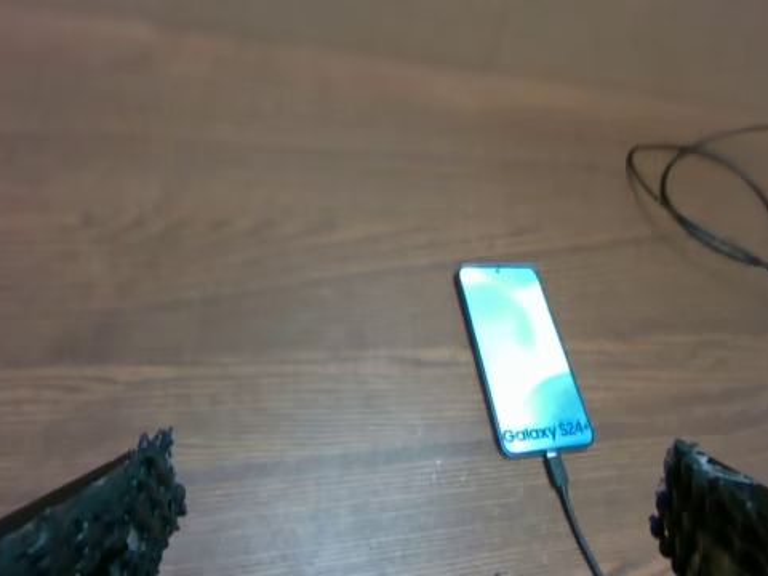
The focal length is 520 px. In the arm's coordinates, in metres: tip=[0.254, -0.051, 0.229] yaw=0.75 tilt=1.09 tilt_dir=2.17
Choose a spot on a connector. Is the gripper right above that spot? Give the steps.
Connector: pixel (552, 461)
Going straight down, the gripper lands: below the image
Error right in the image ~ 0.166 m
Error up in the image ~ 0.083 m
Image right, in the arm's axes = (cos(yaw), sin(yaw)) = (cos(0.75), sin(0.75)) = (0.732, 0.682)
Image up, in the arm's axes = (-sin(yaw), cos(yaw)) = (-0.682, 0.732)
Move = error right * image right + error up * image up = 0.166 * (0.732, 0.682) + 0.083 * (-0.682, 0.732) = (0.065, 0.174) m
Target = tip + move = (0.254, -0.051) + (0.065, 0.174) = (0.319, 0.123) m
Length of the move = sqrt(0.065**2 + 0.174**2) = 0.186 m
Lined up (within 0.02 m)? 0.186 >= 0.02, so no
